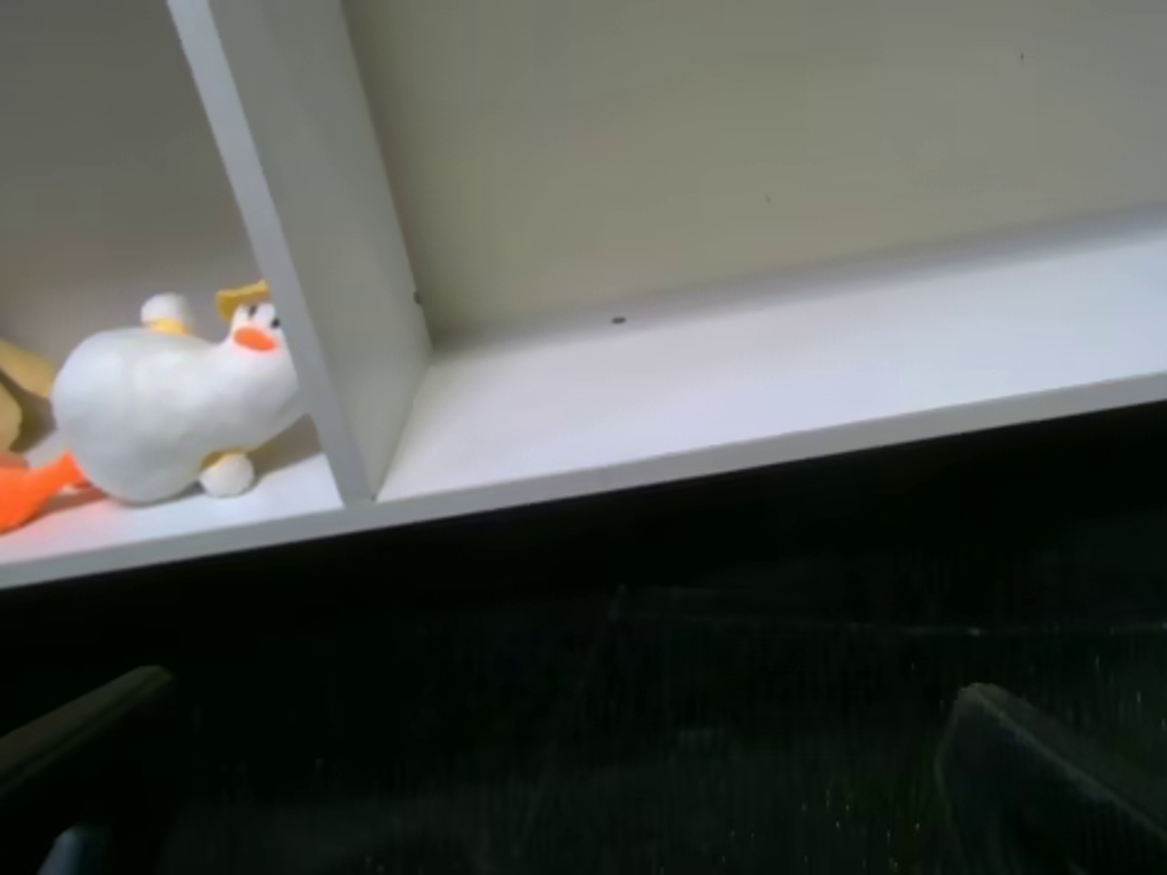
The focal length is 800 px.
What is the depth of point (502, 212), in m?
0.44
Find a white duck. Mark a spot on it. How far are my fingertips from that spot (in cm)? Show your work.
Where the fingertips would meet: at (567, 690), depth ≈ 9.9 cm
White duck: at (171, 402), depth ≈ 32.0 cm
Forward = object depth − fingertip depth = 32.0 − 9.9 = 22.1 cm
Right of the fingertips ≈ -15.9 cm
Down from the fingertips ≈ -4.8 cm
Straight-line distance = √(forward² + right² + down²) = √(22.1² + (-15.9)² + (-4.8)²) = 27.6 cm
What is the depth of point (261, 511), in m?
0.33
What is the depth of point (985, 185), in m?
0.44
